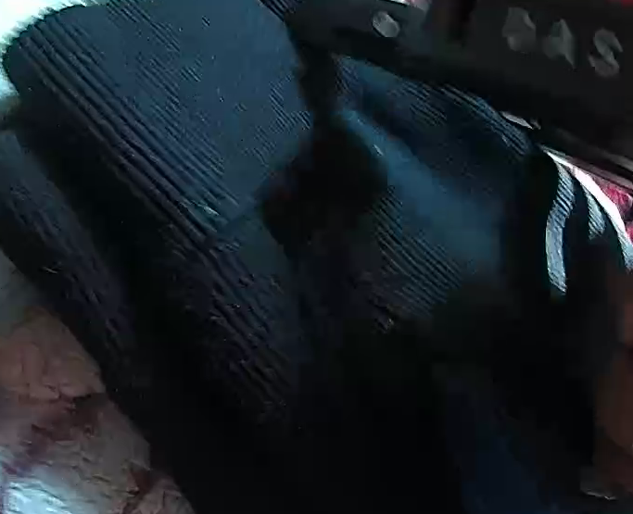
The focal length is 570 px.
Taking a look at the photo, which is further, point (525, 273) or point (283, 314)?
point (525, 273)

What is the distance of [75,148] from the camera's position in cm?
8.4

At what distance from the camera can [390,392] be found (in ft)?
0.357

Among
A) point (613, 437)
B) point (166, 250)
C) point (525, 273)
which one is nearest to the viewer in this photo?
point (166, 250)

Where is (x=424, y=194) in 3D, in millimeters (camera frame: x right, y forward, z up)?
(27, 138, 15)

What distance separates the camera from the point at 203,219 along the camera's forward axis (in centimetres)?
8.9

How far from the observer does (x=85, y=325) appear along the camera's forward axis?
0.293 ft

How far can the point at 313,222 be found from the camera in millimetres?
114

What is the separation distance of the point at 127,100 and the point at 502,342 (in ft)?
0.333

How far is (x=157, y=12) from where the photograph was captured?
106mm

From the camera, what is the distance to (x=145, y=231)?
8.6 cm

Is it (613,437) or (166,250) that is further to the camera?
(613,437)

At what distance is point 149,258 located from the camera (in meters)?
0.087

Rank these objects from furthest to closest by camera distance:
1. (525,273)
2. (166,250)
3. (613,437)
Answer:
1. (525,273)
2. (613,437)
3. (166,250)

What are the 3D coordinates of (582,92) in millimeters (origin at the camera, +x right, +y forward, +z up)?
(40, 75, 23)

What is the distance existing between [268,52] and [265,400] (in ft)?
0.254

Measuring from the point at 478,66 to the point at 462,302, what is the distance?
2.50 inches

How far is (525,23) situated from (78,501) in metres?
0.120

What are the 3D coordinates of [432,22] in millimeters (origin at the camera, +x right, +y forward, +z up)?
(21, 89, 38)

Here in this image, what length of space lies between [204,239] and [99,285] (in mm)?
19

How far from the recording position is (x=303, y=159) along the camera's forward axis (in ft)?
0.384

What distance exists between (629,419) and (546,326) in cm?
4.1

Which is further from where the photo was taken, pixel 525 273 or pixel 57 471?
pixel 525 273
